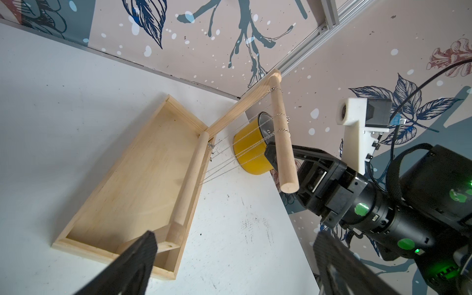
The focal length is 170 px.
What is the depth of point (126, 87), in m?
0.358
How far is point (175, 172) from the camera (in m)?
0.352
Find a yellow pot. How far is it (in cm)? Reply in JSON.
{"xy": [258, 166], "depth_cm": 50.6}
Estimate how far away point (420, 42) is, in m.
0.432
